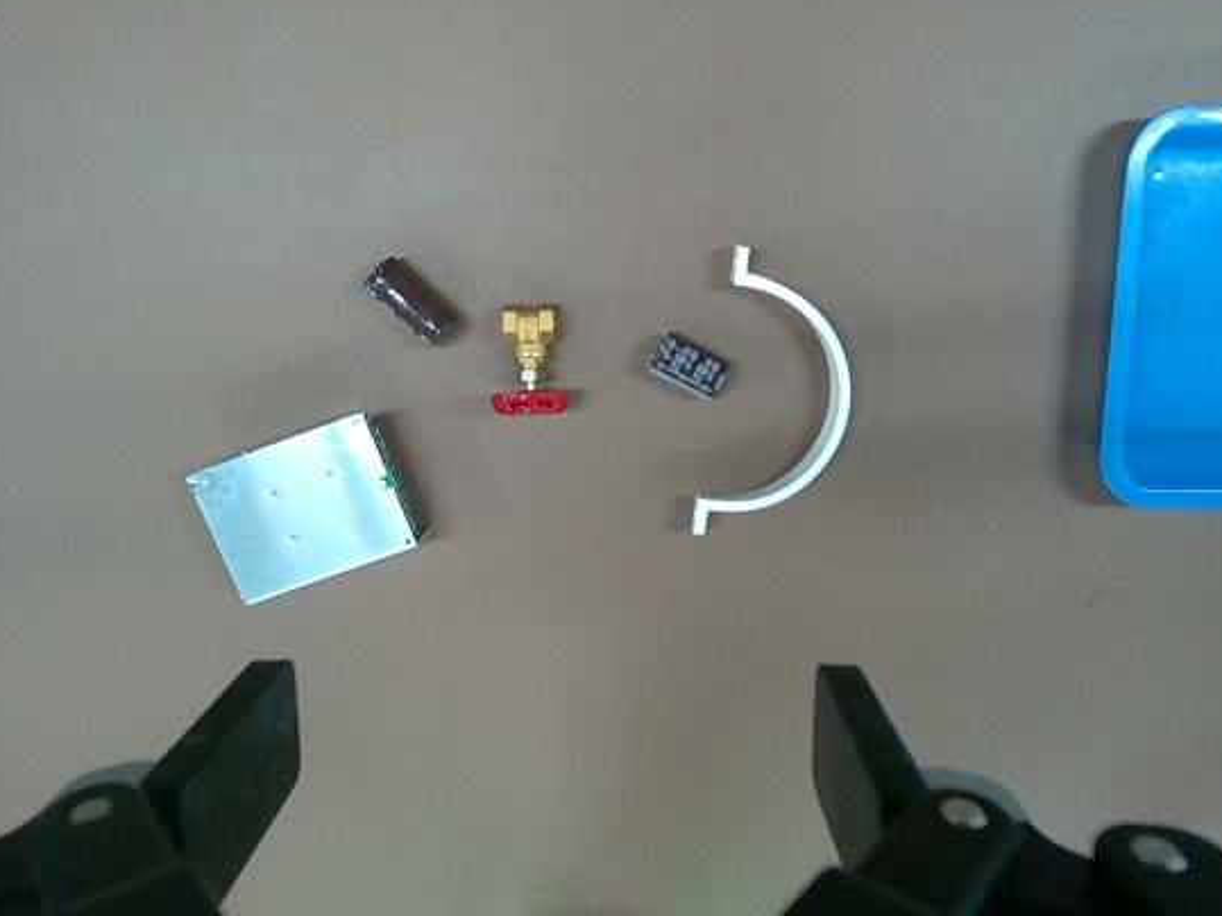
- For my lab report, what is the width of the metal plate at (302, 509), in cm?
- about 13.1cm
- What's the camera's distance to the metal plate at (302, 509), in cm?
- about 58.8cm
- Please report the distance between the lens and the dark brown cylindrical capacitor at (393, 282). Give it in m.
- about 0.578m
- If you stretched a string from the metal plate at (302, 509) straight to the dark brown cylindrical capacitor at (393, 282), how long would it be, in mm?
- about 164mm
